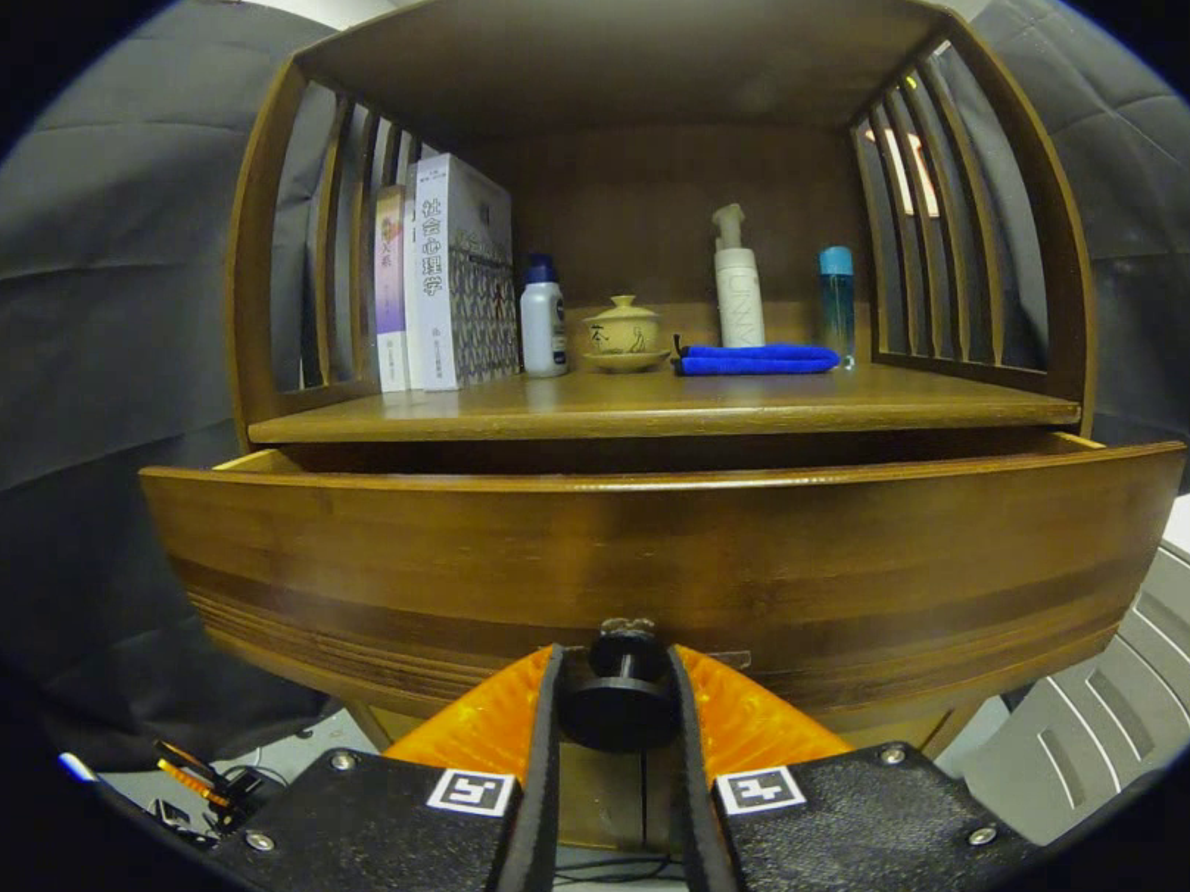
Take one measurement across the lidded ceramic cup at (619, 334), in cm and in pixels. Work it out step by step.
Actual size ≈ 6.9 cm
Edge pixels: (585, 334), (659, 334)
Apparent size = 659 - 585 = 74 px
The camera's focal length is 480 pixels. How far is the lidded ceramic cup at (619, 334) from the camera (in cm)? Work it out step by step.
Distance from the camera = focal length * actual size / apparent size = 480 * 6.9 / 74 = 44.8 cm
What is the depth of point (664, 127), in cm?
47.1
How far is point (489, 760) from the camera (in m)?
0.080
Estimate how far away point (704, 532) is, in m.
0.137
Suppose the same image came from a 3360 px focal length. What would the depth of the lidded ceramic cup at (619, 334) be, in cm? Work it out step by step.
Distance from the camera = focal length * actual size / apparent size = 3360 * 6.9 / 74 = 313.3 cm
